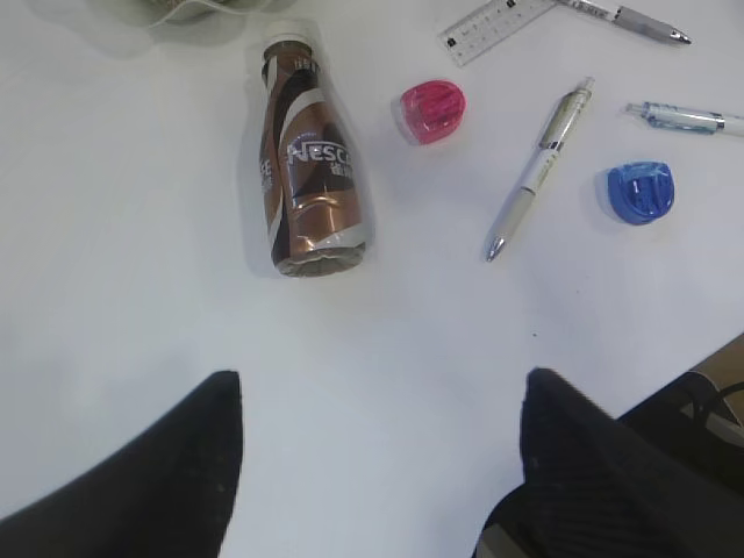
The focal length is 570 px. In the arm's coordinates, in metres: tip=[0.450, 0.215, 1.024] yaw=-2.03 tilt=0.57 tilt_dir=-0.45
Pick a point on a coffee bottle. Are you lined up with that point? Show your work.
Coffee bottle: pixel (310, 200)
Where the gripper would land: (379, 390)
Gap right in the image ≈ -0.040 m
Gap up in the image ≈ 0.108 m
Image right, in the arm's axes = (cos(yaw), sin(yaw)) = (cos(-2.03), sin(-2.03)) = (-0.443, -0.896)
Image up, in the arm's axes = (-sin(yaw), cos(yaw)) = (0.896, -0.443)
Move = gap right · image right + gap up · image up = -0.040 · (-0.443, -0.896) + 0.108 · (0.896, -0.443) = (0.114, -0.012) m
Goal = tip + move = (0.450, 0.215) + (0.114, -0.012) = (0.564, 0.203) m
Length of the move = √(0.114² + (-0.012)²) = 0.115 m
Lined up (within 0.02 m)? 0.115 ≥ 0.02, so no
